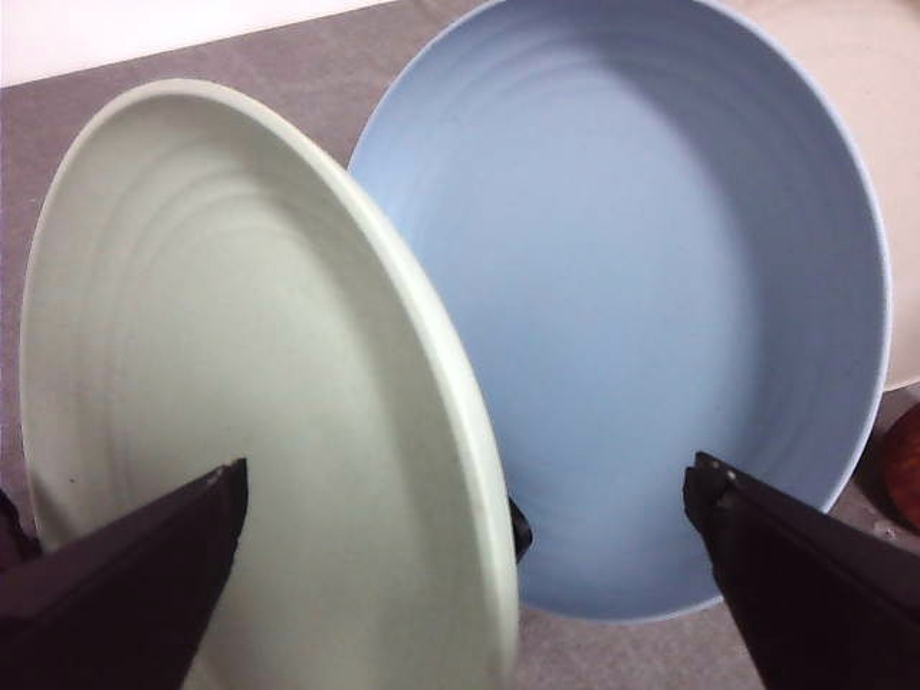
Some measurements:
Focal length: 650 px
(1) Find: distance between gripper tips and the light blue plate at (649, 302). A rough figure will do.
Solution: About 10 centimeters.
